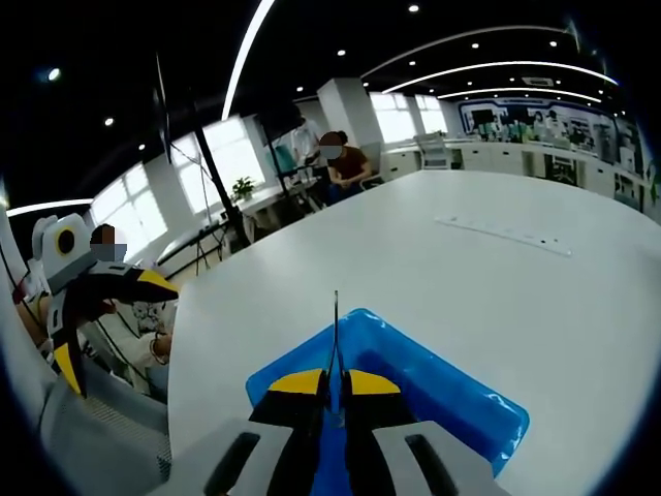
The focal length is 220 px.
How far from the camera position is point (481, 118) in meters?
3.200

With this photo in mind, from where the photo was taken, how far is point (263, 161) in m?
3.903

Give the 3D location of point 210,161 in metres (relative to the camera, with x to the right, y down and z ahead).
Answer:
(-0.475, -0.395, 0.675)

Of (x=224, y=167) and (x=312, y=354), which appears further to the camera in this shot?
(x=224, y=167)

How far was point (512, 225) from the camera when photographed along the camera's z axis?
1.025 ft

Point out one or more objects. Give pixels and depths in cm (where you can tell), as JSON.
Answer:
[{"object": "container", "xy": [461, 385], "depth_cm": 10.4}, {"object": "tweezers", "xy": [335, 328]}]

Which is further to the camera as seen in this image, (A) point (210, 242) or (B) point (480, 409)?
(A) point (210, 242)

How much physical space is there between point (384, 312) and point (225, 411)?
0.718ft

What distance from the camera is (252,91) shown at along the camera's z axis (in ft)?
8.951

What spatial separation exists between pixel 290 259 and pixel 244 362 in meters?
0.263

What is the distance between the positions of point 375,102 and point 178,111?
13.949 ft

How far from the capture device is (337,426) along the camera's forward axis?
143mm

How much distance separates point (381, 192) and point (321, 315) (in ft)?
2.008

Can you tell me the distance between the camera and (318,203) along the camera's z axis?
2364mm

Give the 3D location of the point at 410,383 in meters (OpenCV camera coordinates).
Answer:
(0.064, 0.099, 0.153)

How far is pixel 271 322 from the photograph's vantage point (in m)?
0.296

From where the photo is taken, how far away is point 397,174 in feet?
10.302

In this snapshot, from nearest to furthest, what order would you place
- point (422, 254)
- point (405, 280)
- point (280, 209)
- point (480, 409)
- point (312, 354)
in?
point (480, 409) → point (312, 354) → point (405, 280) → point (422, 254) → point (280, 209)
